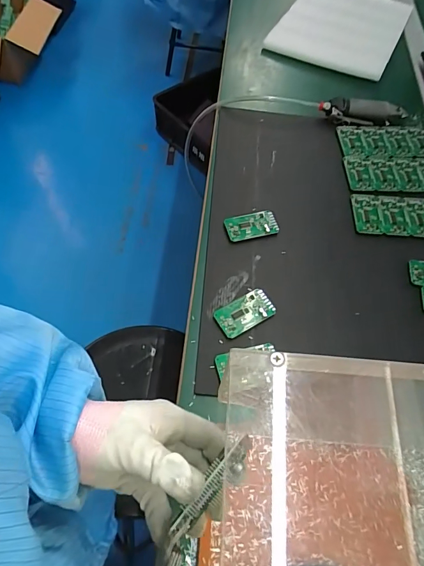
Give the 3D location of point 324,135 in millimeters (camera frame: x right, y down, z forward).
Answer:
(204, -269, 696)

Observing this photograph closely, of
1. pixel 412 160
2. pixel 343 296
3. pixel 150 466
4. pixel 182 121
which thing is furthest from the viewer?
pixel 182 121

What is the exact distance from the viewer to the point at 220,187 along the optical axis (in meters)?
0.604

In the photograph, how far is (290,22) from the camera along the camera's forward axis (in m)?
0.848

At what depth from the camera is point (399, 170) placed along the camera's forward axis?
2.123 feet

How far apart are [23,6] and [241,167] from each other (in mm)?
1951

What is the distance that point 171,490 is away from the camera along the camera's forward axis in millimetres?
232

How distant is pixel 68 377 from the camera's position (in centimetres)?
25.4

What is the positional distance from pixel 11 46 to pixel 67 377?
1989 mm

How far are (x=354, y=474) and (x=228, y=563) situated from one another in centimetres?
15.7

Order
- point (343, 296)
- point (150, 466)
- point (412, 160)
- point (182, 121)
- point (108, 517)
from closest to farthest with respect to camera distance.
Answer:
point (150, 466) < point (108, 517) < point (343, 296) < point (412, 160) < point (182, 121)

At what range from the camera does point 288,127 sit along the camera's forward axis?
710 mm

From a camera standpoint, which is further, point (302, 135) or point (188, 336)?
point (302, 135)

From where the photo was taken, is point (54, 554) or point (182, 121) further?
point (182, 121)

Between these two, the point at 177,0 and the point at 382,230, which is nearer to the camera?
the point at 382,230

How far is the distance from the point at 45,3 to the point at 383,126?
1.973 meters

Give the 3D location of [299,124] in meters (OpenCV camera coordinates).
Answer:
(0.164, -0.295, 0.715)

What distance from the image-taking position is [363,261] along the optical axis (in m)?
0.555

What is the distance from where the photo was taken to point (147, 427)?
0.852 ft

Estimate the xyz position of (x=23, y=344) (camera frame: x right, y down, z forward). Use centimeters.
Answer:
(-13.3, 4.4, 27.0)

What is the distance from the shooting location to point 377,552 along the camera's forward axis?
0.380 meters

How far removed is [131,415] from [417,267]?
1.523 feet

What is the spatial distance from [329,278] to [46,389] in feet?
1.340
